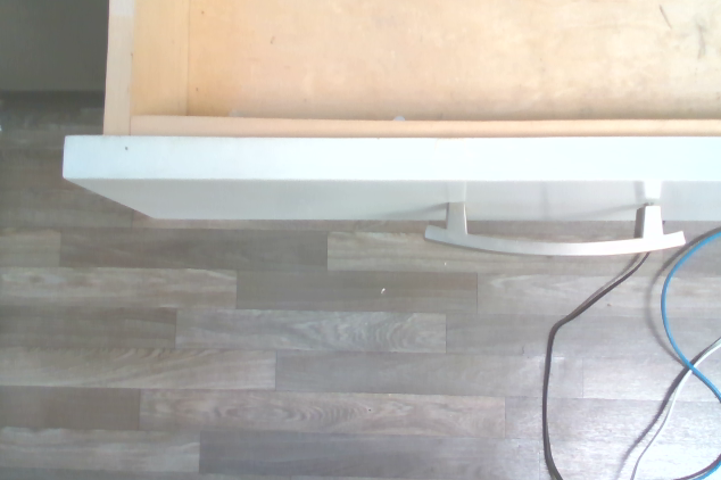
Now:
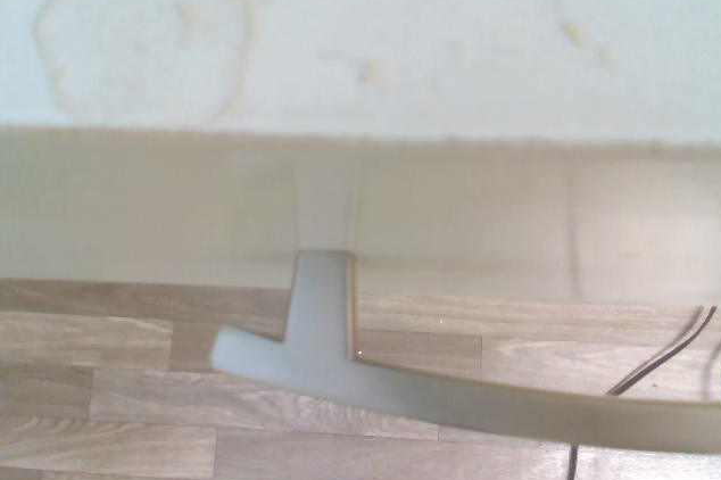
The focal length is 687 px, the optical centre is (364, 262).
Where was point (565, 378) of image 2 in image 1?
[541, 302]
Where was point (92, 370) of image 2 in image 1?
[176, 310]
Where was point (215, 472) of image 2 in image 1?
[277, 384]
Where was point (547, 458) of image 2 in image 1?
[528, 363]
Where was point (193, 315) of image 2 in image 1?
[252, 265]
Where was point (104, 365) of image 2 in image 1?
[184, 306]
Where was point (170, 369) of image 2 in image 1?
[236, 307]
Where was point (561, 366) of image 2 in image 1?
[538, 294]
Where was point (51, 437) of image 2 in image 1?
[147, 363]
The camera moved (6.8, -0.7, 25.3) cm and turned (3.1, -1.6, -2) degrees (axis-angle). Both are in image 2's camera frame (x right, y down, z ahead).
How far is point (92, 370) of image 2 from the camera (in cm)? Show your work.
In image 1: (176, 310)
Lens distortion: small
Corrected for the turn = (176, 310) rotated by (-3.1, 1.6, 2) degrees = (193, 341)
Disparity in x = 193 - 92 = 101 px
Pixels from centre = 193 - 364 = -171 px
Depth = (focal length · move right - pixels from centre · move ahead) / disparity = (687 · 6.8 - (-171) · 25.3) / 101 = (4671.6 - (-4326.3)) / 101 = 8997.9 / 101 = 89.1 cm
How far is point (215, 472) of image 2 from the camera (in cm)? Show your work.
In image 1: (277, 384)
Lens distortion: small
Corrected for the turn = (277, 384) rotated by (-3.1, 1.6, 2) degrees = (291, 419)
Disparity in x = 291 - 215 = 76 px
Pixels from centre = 291 - 364 = -73 px
Depth = (focal length · move right - pixels from centre · move ahead) / disparity = (687 · 6.8 - (-73) · 25.3) / 76 = (4671.6 - (-1846.9)) / 76 = 6518.5 / 76 = 85.8 cm
